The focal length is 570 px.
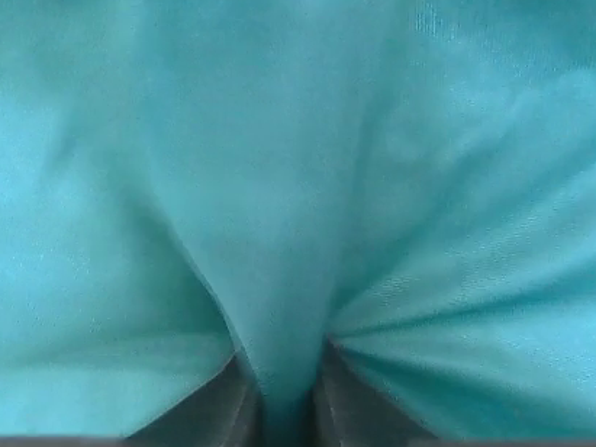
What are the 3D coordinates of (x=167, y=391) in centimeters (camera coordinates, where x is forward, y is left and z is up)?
(14.1, 3.3, -4.2)

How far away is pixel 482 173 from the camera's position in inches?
5.34

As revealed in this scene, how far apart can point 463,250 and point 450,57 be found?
46mm

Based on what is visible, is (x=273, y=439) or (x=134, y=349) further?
(x=134, y=349)

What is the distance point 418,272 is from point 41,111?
0.10 metres

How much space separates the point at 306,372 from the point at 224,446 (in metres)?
0.04

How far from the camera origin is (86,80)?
0.456 ft

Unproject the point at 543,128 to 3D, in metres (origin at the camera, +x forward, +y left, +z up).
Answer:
(0.135, -0.057, 0.022)

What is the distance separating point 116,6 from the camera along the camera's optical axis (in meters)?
0.14

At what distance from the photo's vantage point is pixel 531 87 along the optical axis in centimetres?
13.6

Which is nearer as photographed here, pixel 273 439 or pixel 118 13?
pixel 273 439

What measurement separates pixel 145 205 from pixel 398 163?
2.41 inches

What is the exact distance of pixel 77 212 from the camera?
14.0 centimetres

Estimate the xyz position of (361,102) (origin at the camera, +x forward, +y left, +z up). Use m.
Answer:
(0.134, -0.015, 0.028)

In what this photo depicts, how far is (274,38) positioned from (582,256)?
8.7 cm

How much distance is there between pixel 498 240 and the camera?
0.442 ft

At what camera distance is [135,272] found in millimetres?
139

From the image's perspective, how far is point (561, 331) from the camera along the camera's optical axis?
5.35 inches

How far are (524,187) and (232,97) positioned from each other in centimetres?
7.1

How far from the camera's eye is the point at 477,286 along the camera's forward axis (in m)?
0.13

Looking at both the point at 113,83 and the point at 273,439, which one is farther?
the point at 113,83
